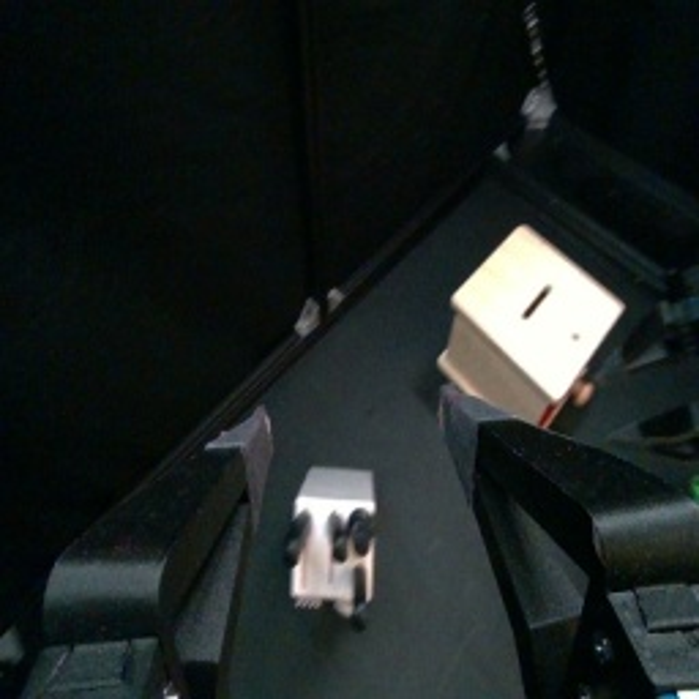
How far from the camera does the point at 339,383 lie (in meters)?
0.593

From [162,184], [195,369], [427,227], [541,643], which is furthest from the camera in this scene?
[427,227]

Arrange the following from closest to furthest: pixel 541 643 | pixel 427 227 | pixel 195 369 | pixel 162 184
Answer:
pixel 541 643 → pixel 162 184 → pixel 195 369 → pixel 427 227

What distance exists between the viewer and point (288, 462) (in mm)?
544

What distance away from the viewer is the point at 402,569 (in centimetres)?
48.3

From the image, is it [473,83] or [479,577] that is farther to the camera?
[473,83]

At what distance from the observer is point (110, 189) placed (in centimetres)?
32.7

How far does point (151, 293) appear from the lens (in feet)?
1.320

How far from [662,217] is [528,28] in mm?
337

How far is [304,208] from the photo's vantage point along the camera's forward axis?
510 millimetres

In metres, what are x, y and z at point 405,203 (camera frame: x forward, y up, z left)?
(0.672, 0.176, -0.085)

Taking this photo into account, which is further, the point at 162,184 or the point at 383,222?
the point at 383,222

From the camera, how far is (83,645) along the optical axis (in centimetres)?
6.9

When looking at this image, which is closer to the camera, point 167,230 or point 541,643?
point 541,643

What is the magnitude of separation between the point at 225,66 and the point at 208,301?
184mm

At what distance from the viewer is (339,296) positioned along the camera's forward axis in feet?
2.083

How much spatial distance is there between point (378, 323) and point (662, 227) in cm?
51.7

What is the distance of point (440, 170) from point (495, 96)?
0.144 metres

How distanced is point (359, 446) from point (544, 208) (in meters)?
0.471

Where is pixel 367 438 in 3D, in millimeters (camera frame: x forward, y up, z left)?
(556, -83, -21)

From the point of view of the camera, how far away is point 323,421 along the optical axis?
0.569 metres

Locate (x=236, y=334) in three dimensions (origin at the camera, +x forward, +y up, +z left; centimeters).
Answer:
(52.8, 1.7, 14.2)

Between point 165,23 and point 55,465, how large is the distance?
32.1cm
